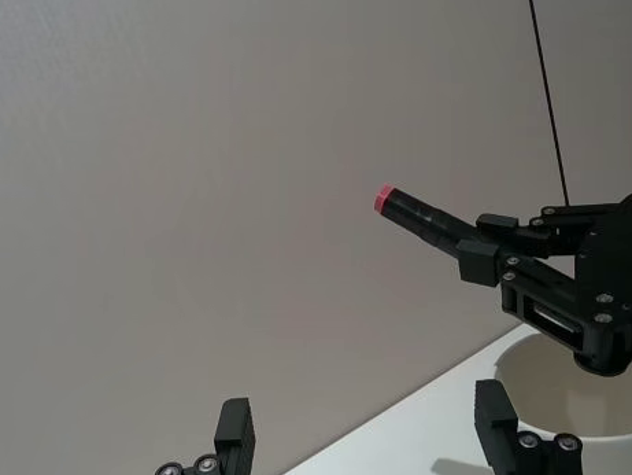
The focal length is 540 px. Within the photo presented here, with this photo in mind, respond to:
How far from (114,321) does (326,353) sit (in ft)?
0.511

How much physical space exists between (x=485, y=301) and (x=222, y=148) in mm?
271

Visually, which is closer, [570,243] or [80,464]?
[570,243]

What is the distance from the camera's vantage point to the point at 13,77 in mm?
301

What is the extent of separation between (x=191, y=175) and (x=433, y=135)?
7.67 inches

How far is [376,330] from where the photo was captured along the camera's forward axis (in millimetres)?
431

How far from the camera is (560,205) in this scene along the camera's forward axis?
19.79 inches

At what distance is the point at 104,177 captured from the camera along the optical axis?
1.079 ft

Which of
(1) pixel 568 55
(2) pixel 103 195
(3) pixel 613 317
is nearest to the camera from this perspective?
(3) pixel 613 317

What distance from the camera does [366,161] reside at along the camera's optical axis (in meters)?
0.404

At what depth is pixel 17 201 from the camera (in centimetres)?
31.1

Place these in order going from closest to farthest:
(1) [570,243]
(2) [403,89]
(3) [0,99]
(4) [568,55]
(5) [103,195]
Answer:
(1) [570,243]
(3) [0,99]
(5) [103,195]
(2) [403,89]
(4) [568,55]

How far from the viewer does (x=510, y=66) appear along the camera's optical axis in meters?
0.451

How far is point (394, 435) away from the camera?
412 millimetres

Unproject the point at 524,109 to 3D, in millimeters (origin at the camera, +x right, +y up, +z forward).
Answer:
(184, 113, 464)

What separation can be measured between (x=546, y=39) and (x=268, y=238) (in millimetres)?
307

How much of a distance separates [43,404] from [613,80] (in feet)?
1.804

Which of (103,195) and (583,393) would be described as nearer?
(583,393)

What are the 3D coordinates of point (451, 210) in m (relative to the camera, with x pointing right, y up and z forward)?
(0.113, 0.022, 0.446)

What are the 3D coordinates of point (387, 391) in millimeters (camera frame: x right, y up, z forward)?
(59, -127, 445)

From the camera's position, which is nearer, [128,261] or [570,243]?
[570,243]

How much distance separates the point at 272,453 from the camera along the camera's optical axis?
40.5 centimetres

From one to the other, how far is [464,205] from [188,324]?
242 mm
